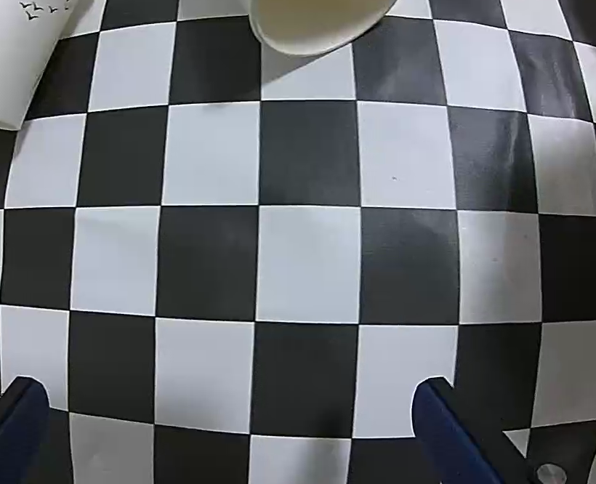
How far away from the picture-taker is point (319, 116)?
0.175 m

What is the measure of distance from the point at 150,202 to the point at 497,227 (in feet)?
0.459

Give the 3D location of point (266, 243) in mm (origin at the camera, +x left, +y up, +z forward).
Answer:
(12, 0, 169)

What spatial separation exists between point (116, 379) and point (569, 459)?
0.657ft

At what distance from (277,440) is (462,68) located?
171 millimetres

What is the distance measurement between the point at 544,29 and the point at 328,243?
0.155 m

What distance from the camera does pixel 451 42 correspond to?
17.8 centimetres

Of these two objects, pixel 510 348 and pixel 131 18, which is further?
pixel 131 18

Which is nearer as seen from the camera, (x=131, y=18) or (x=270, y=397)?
(x=270, y=397)

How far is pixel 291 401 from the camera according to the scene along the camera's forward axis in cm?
16.1

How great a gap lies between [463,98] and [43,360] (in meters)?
0.211

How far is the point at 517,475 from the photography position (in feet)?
0.232

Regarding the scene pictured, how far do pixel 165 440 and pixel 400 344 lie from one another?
99 mm

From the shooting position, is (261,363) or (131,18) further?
(131,18)

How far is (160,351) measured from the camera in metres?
0.164

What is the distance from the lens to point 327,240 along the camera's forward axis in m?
0.169

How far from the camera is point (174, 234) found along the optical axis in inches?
6.70

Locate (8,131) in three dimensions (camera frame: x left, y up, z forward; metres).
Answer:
(0.138, 0.055, 0.178)

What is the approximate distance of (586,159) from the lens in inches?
6.72

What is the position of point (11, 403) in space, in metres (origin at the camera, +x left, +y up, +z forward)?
(0.064, -0.037, 0.082)

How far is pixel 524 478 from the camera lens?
0.070 metres
